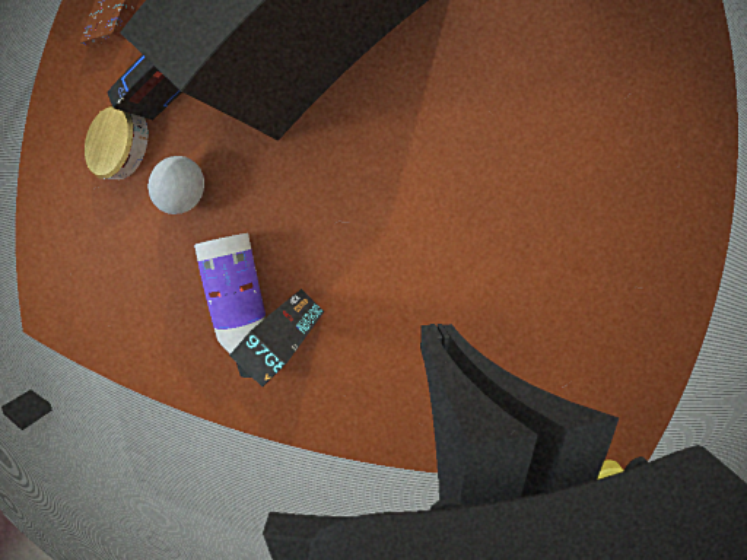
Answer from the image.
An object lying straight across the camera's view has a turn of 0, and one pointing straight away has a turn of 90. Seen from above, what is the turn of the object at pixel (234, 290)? Approximately 80 deg.
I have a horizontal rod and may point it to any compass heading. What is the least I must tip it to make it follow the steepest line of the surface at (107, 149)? Approximately 0 deg.
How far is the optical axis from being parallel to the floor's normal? Approximately 12 deg.
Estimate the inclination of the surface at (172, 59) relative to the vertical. Approximately 90 deg.
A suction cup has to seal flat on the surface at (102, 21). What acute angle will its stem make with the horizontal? Approximately 90 deg.
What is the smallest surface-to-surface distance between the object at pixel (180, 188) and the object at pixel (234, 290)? Approximately 3.5cm.
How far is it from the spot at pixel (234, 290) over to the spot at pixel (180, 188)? Approximately 10.5cm.
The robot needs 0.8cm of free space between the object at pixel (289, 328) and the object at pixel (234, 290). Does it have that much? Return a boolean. True
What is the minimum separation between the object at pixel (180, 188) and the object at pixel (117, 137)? Approximately 4.9cm.
